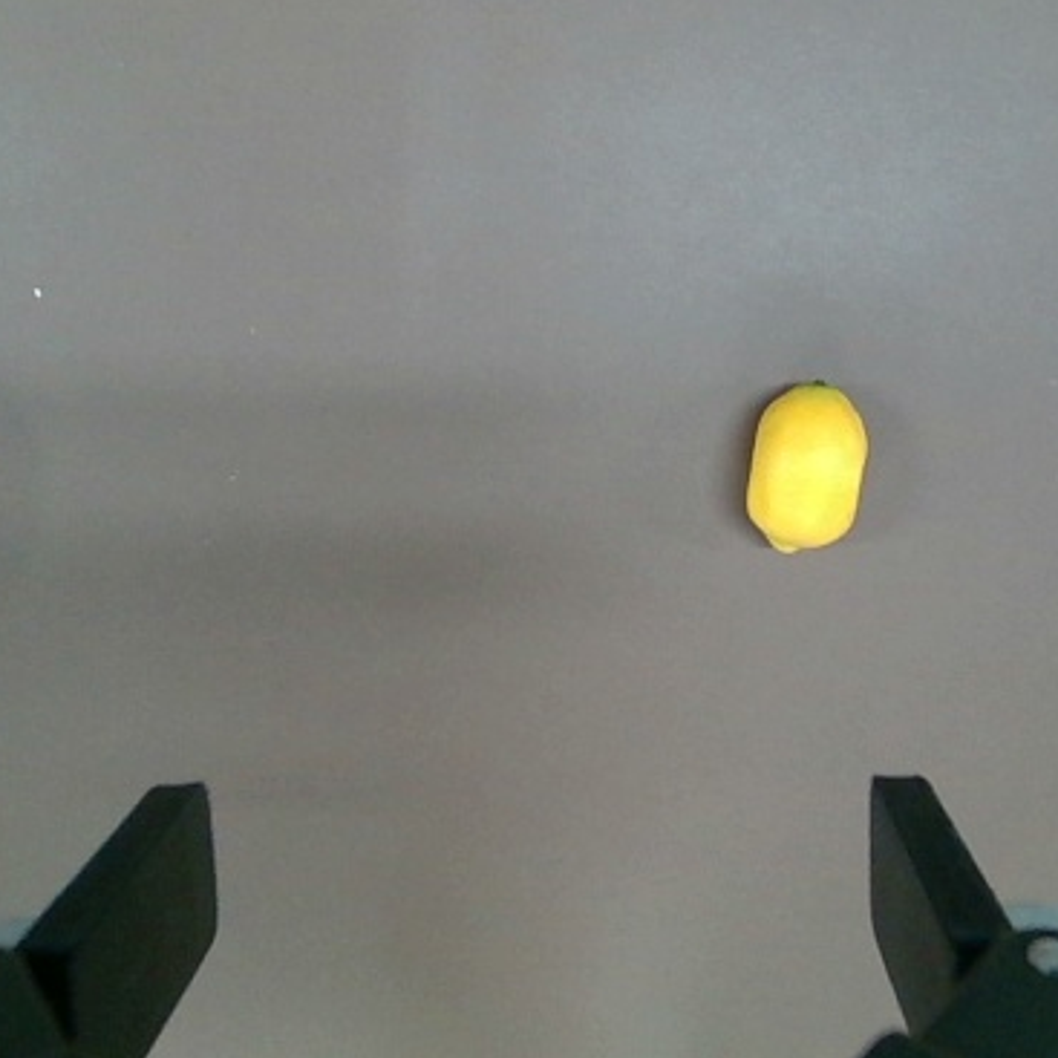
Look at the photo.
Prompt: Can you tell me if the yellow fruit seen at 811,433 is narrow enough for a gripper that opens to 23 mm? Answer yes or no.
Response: No.

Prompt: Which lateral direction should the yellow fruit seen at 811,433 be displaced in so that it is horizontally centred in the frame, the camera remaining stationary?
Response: Left.

